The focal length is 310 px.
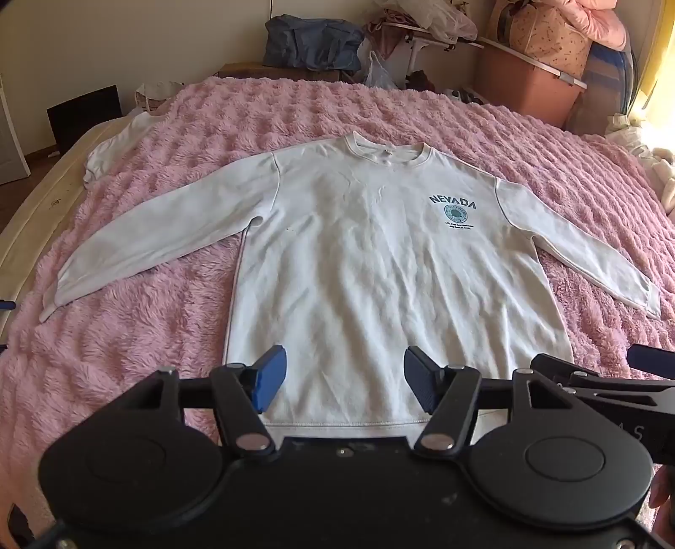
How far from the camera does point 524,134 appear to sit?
2.893 ft

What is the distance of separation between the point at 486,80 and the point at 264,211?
168.0 centimetres

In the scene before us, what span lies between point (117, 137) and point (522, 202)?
3.656 feet

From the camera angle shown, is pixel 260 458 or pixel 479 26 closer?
pixel 260 458

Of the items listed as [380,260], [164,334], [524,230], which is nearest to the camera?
[164,334]

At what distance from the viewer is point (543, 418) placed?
61mm

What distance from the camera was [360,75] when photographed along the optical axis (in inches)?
59.52

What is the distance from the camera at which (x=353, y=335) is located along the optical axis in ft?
1.22

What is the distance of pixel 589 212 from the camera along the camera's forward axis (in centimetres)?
61.2

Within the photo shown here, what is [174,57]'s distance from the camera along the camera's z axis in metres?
1.34

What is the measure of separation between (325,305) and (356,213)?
18.1 centimetres

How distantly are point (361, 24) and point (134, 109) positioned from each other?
1417 mm

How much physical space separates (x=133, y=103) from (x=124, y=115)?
97 mm

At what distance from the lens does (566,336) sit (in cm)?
38.2

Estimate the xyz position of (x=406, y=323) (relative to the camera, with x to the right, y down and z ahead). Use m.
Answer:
(0.076, 0.061, 0.392)

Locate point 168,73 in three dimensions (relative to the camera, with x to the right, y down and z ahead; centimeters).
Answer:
(-109.1, -123.9, 140.8)

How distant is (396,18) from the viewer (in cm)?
116.3

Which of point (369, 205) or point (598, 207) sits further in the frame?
point (598, 207)

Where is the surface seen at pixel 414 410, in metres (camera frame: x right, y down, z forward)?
(0.076, 0.152, 0.324)

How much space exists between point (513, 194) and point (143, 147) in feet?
2.75

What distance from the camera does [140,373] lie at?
0.975 feet

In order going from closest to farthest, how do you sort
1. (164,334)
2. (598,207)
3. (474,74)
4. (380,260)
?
(164,334), (380,260), (598,207), (474,74)

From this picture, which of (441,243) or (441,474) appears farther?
(441,243)
